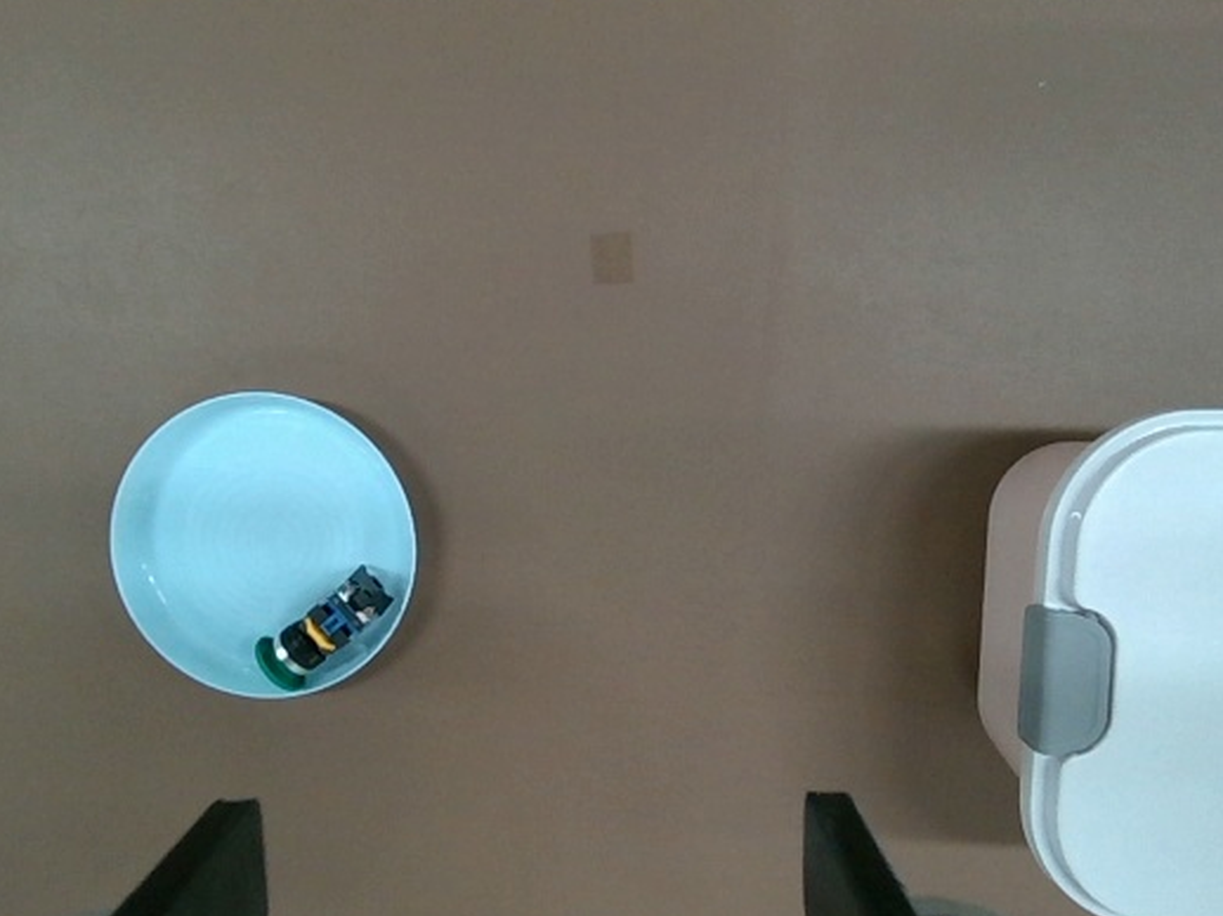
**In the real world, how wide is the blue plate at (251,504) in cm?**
around 18 cm

